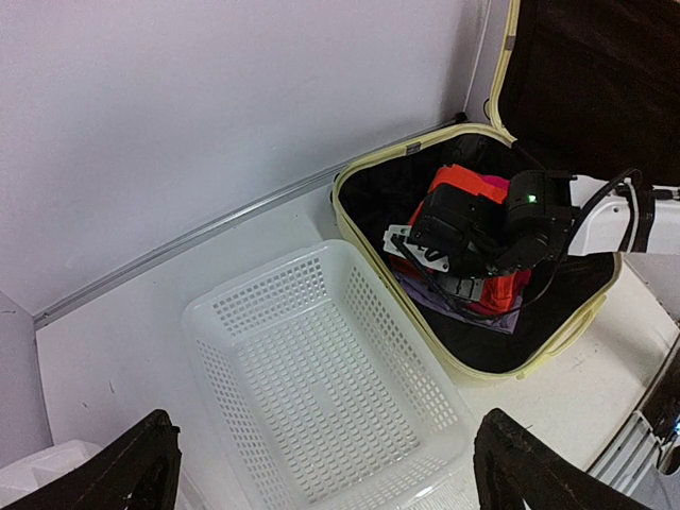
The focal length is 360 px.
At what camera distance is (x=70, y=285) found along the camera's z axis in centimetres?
57.7

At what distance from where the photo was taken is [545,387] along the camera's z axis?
1.539 ft

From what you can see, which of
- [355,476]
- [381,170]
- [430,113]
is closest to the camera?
[355,476]

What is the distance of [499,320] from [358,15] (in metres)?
0.543

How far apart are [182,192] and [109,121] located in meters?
0.197

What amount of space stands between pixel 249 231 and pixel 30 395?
0.516 metres

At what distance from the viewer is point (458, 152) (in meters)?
0.673

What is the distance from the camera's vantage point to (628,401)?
0.433 metres

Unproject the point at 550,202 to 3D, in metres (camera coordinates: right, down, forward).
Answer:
(0.200, -0.043, 0.289)

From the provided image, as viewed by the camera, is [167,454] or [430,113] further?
[430,113]

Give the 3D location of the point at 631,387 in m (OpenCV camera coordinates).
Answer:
(0.516, 0.237, 0.445)

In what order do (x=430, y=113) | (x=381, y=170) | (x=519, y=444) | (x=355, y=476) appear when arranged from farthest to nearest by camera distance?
(x=430, y=113) → (x=381, y=170) → (x=355, y=476) → (x=519, y=444)

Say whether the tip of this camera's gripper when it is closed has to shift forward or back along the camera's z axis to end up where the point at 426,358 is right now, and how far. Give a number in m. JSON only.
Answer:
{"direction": "forward", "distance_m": 0.316}

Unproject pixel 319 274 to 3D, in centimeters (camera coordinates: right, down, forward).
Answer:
(-1.8, 3.7, 53.4)

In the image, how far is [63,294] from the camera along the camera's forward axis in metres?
0.578

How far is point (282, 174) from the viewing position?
0.711 m

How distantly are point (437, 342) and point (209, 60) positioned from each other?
19.42 inches

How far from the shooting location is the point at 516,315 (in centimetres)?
49.4

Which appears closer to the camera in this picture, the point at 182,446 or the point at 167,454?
the point at 167,454

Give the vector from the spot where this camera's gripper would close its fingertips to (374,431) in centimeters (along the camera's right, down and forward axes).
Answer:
(6.0, 19.7, 36.0)

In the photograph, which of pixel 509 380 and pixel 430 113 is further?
pixel 430 113

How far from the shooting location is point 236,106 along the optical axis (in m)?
0.546

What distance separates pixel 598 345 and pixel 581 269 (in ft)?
0.457

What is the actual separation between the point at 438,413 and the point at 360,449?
0.116 meters

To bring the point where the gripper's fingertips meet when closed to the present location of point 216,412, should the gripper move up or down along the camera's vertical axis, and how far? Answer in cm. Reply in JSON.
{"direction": "down", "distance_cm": 13.8}

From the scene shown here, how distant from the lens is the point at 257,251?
63.3 centimetres

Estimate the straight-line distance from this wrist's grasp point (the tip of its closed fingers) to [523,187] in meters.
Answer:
0.305
